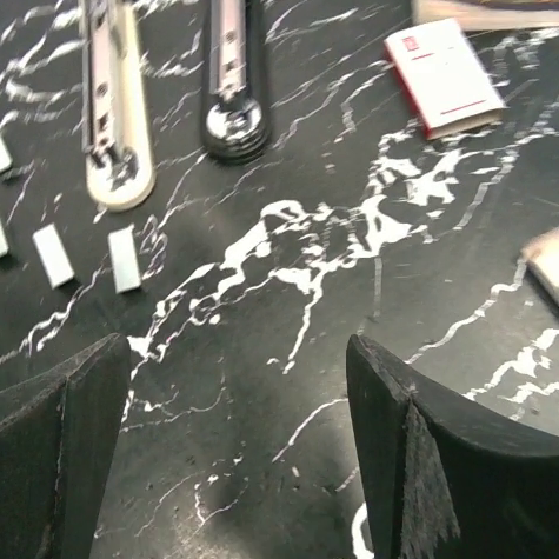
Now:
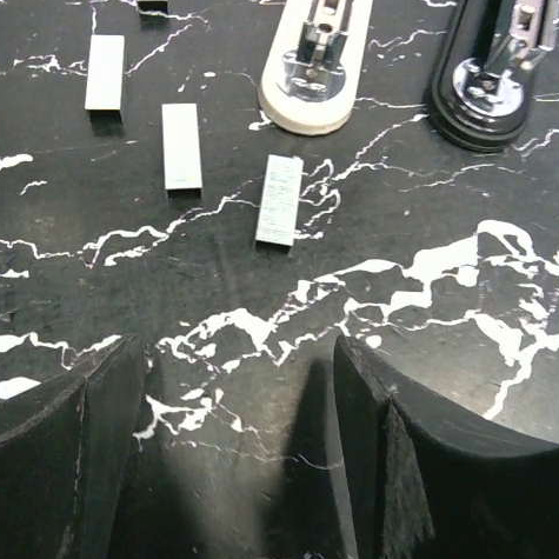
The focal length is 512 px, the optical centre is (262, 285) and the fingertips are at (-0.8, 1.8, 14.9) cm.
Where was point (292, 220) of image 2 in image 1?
[135, 269]
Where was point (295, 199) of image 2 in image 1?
[134, 254]
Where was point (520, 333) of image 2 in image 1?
[308, 270]
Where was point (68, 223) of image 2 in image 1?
[7, 333]
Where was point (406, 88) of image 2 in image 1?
[188, 141]
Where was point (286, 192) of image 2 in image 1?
[126, 253]
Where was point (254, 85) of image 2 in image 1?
[87, 191]
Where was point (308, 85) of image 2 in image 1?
[118, 175]
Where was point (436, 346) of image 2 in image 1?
[255, 304]
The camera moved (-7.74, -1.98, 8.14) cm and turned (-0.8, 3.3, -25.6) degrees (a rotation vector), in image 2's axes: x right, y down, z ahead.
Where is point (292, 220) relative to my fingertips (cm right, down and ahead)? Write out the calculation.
Same point in image 1: (135, 269)
Lens distortion: small
Corrected for the turn = (135, 269) rotated by (0.8, -3.3, 25.6) degrees = (125, 201)
Shift in x = 125 - 292 = -167 px
Pixels from centre = 125 - 262 = -137 px
Depth = (focal length * move right - pixels from centre * move ahead) / shift = (512 * (-7.74) - (-137) * 8.14) / (-167) = (-3962.88 - (-1115.18)) / (-167) = -2847.7 / (-167) = 17.1 cm
Right of the camera = (x - centre x) * depth / focal length = (292 - 262) * 17.1 / 512 = 1.0 cm
Down from the camera = (y - centre y) * depth / focal length = (220 - 285) * 17.1 / 512 = -2.2 cm
From the fingertips = (right, down, depth) - fingertips = (1.0, -2.2, 17.1) - (-0.8, 1.8, 14.9) = (1.8, -4.0, 2.2) cm
If I closed now, would that point be between the fingertips? no
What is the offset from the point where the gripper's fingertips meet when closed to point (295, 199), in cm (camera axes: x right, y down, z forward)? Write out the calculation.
Same point in image 1: (134, 254)
Lens distortion: small
Corrected for the turn = (134, 254) rotated by (0.8, -3.3, 25.6) degrees = (131, 187)
Shift in x = 131 - 295 = -164 px
Pixels from centre = 131 - 262 = -131 px
Depth = (focal length * move right - pixels from centre * move ahead) / shift = (512 * (-7.74) - (-131) * 8.14) / (-164) = (-3962.88 - (-1066.34)) / (-164) = -2896.54 / (-164) = 17.7 cm
Right of the camera = (x - centre x) * depth / focal length = (295 - 262) * 17.7 / 512 = 1.1 cm
Down from the camera = (y - centre y) * depth / focal length = (199 - 285) * 17.7 / 512 = -3.0 cm
From the fingertips = (right, down, depth) - fingertips = (1.1, -3.0, 17.7) - (-0.8, 1.8, 14.9) = (1.9, -4.8, 2.8) cm
If I closed now, would that point be between the fingertips? no
